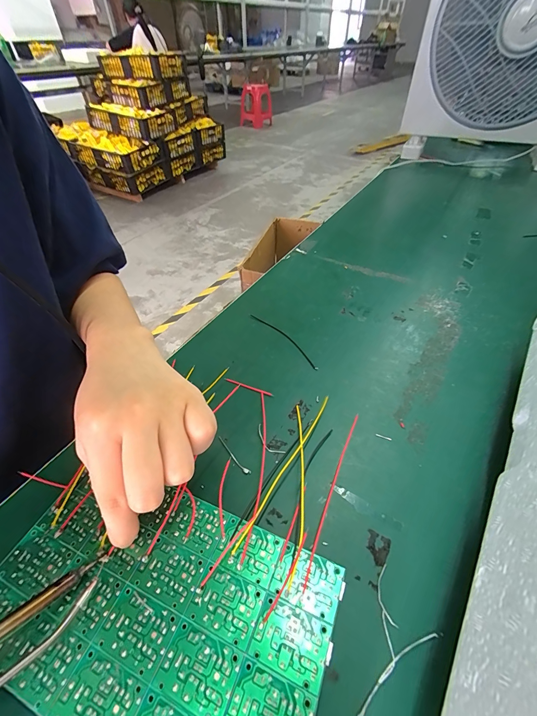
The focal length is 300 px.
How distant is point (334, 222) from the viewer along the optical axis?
52.6 cm

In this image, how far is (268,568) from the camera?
165 millimetres

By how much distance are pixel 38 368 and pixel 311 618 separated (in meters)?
0.257

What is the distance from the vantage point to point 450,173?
746mm

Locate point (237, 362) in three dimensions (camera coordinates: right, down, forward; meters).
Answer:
(-0.029, 0.004, 0.287)

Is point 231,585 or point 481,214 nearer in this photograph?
point 231,585

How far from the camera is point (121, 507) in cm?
15.2

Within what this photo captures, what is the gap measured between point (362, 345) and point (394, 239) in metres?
0.263

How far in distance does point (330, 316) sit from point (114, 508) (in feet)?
0.871

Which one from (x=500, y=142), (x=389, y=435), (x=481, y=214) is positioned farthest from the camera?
(x=500, y=142)

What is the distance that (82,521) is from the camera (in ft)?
0.598

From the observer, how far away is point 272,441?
232 mm

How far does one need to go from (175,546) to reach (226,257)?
2009 mm

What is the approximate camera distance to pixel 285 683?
0.442 ft

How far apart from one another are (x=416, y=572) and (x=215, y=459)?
0.142 metres

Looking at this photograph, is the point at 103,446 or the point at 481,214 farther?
the point at 481,214

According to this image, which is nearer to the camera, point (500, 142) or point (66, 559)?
point (66, 559)

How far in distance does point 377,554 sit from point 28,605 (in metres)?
0.181

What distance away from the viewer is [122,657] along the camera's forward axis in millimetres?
142

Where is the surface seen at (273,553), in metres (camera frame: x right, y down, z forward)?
(0.003, 0.109, 0.169)

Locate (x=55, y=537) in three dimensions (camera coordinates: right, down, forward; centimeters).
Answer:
(-12.4, 10.4, 17.7)

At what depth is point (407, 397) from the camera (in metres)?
0.259

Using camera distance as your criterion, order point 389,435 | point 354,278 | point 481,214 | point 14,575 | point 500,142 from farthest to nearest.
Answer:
point 500,142 → point 481,214 → point 354,278 → point 389,435 → point 14,575
